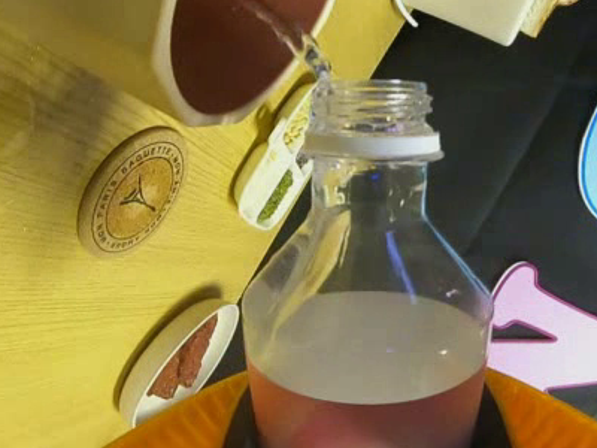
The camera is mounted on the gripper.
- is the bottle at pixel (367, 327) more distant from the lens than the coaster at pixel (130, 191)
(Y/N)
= N
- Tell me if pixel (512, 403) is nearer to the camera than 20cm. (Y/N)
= Y
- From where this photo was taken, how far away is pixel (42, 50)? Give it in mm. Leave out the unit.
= 164
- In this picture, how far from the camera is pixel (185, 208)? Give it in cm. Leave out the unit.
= 33.9
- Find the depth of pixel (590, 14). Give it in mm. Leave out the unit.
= 610
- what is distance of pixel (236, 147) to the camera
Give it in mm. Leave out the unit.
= 361
